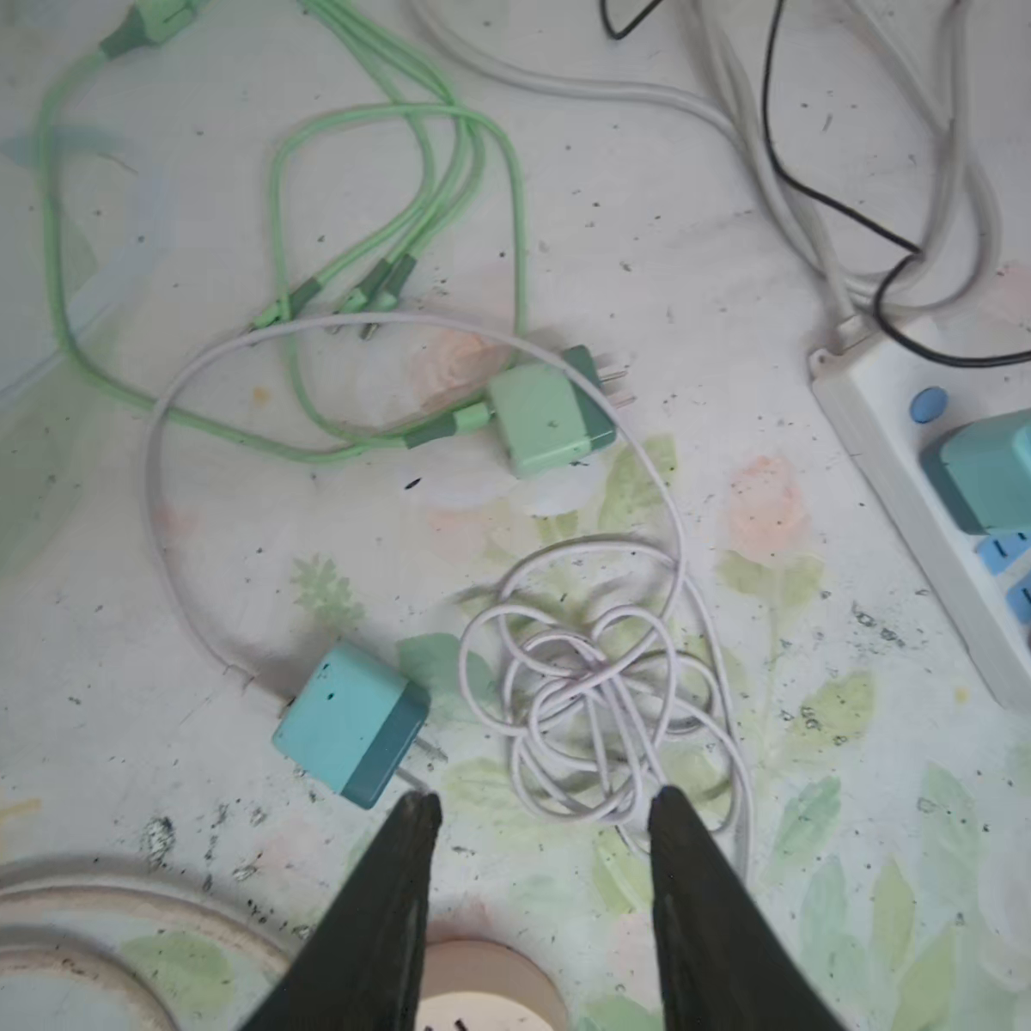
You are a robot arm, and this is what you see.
- Is the small teal charger plug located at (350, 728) too wide relative to a 2 centimetres gripper opening?
- Yep.
- If the robot picked up the white power strip, would it need to carry it left or right to reach the small teal charger plug?
- Left.
